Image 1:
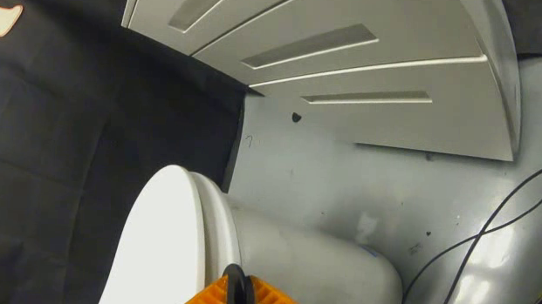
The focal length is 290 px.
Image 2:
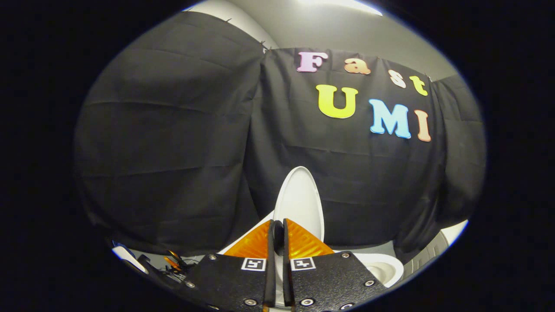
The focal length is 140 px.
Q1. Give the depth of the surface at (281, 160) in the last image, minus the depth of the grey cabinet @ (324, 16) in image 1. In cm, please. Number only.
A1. 79.5

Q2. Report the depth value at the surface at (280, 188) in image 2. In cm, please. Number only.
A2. 100.4

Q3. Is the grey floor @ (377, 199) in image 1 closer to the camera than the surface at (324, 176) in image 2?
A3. Yes.

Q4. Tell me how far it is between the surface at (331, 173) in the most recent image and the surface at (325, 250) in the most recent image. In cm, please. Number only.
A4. 90.9

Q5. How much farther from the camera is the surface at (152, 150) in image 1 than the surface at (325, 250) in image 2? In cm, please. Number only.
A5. 91.4

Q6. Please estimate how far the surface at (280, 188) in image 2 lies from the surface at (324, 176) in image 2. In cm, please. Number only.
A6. 33.1

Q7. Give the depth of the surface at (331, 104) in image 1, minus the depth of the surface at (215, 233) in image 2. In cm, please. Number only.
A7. -34.0

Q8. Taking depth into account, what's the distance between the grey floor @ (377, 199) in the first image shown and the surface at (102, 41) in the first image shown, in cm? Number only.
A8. 111.2

